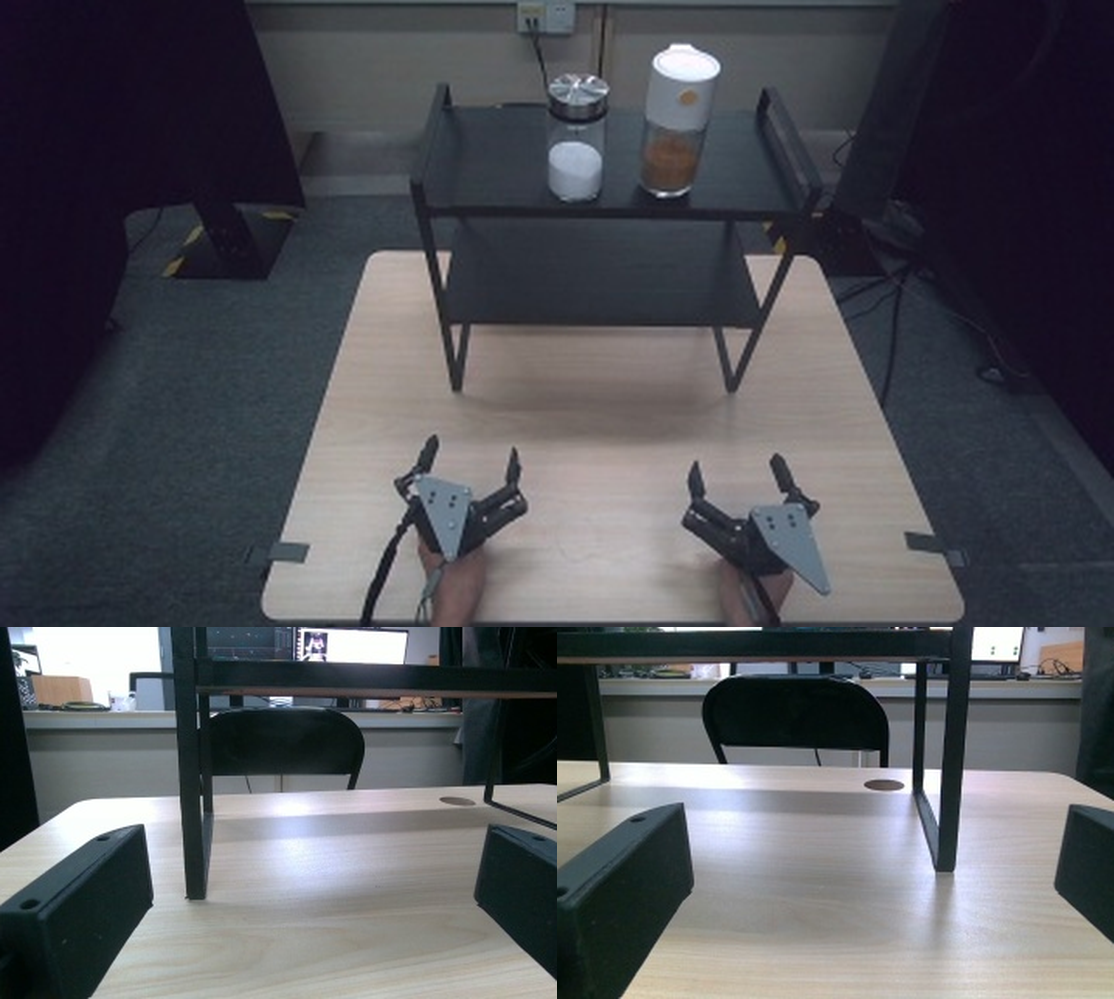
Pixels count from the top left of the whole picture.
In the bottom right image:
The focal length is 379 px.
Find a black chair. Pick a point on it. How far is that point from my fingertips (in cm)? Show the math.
Where the fingertips would meet: pixel (868, 812), depth: about 11.2 cm
Black chair: pixel (794, 712), depth: about 80.9 cm
Ahead = object depth - fingertip depth = 80.9 - 11.2 = 69.7 cm
Right of the fingertips: about -10.6 cm
Down from the fingertips: about -17.1 cm
Straight-line distance = sqrt(ahead^2 + right^2 + down^2) = sqrt(69.7^2 + (-10.6)^2 + (-17.1)^2) = 72.5 cm
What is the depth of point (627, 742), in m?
1.606
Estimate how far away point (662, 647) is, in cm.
27.4
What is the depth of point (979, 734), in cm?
145.5
